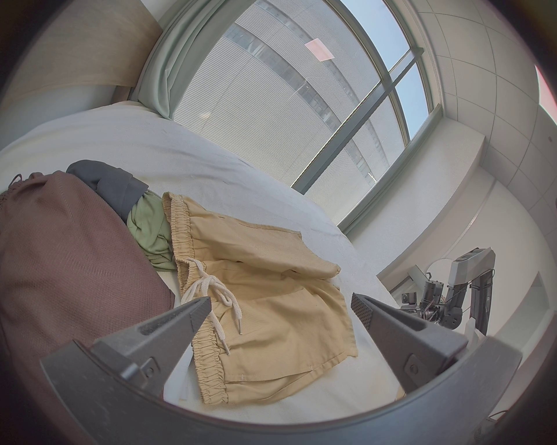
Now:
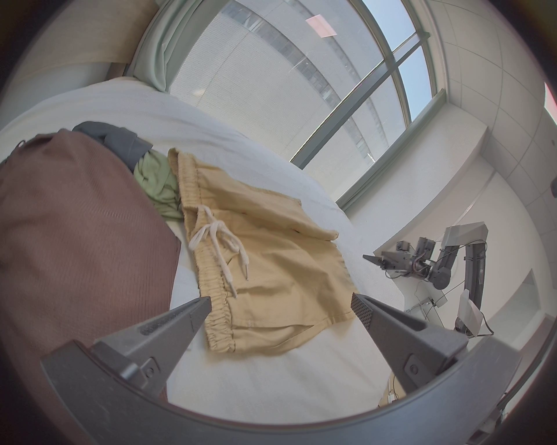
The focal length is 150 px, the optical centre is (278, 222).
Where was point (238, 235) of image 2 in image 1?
[233, 284]
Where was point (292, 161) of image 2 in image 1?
[294, 186]
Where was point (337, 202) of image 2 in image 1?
[339, 226]
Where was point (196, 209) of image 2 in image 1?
[187, 264]
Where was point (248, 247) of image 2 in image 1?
[242, 297]
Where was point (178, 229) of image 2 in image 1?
[172, 281]
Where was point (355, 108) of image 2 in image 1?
[355, 130]
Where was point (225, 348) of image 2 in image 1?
[218, 401]
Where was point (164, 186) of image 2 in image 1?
[157, 236]
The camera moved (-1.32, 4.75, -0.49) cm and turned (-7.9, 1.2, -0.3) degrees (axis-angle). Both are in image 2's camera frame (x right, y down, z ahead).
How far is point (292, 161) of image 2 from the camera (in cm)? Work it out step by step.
In image 1: (294, 186)
Lens distortion: small
Corrected for the turn = (294, 186) rotated by (7.9, -1.2, 0.3) degrees = (292, 163)
Disparity in y = 163 - 161 = 2 px, too small to triangulate
Estimated depth ≈ 151.6 cm
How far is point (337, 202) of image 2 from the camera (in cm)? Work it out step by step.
In image 1: (339, 226)
Lens distortion: small
Corrected for the turn = (339, 226) rotated by (7.9, -1.2, 0.3) degrees = (336, 206)
Disparity in y = 206 - 202 = 4 px, too small to triangulate
Estimated depth ≈ 206.6 cm
